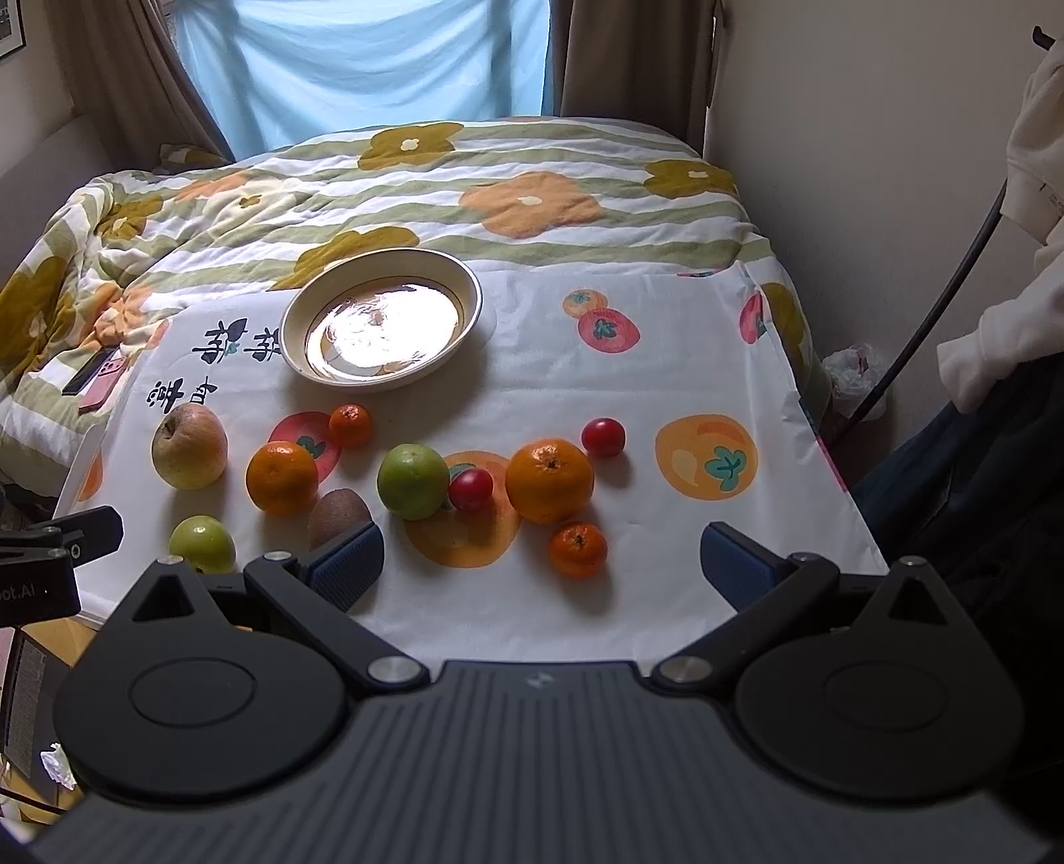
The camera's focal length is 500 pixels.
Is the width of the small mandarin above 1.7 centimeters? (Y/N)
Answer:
Y
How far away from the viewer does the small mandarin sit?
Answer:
31.2 centimeters.
